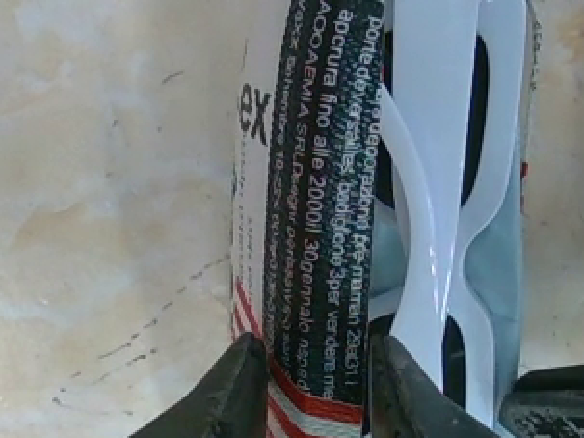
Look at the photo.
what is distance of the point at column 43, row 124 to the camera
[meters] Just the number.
0.200
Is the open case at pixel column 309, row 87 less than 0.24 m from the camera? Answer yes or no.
yes
